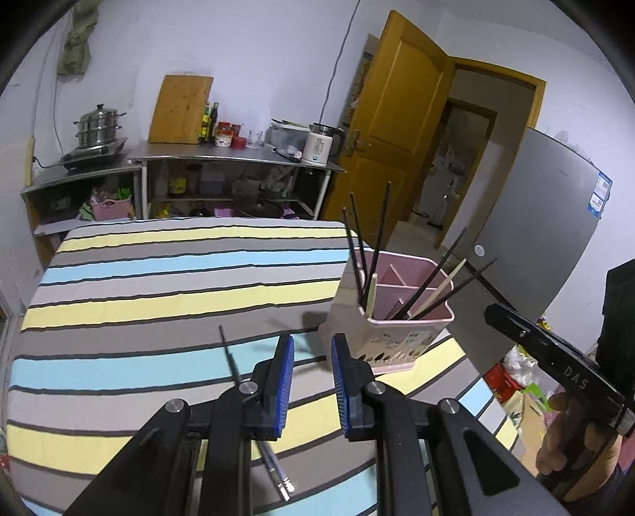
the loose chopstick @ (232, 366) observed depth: 0.270 meters
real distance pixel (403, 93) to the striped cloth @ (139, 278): 1.766 meters
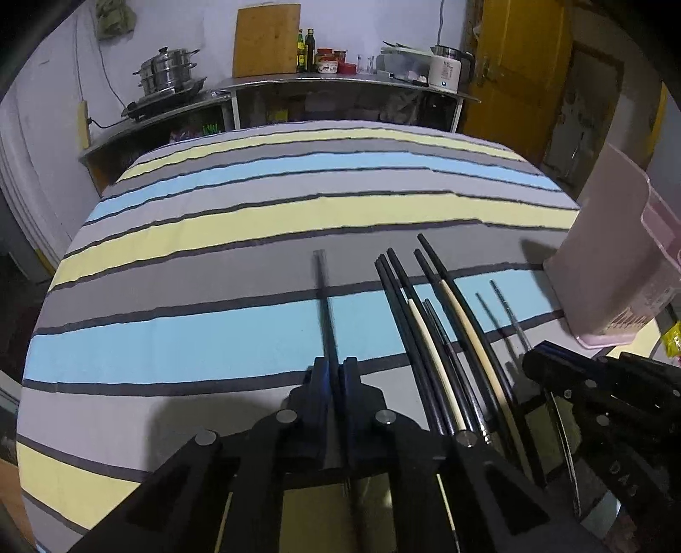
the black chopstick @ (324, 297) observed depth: 0.156 meters
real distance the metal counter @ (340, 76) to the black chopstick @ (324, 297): 1.140 meters
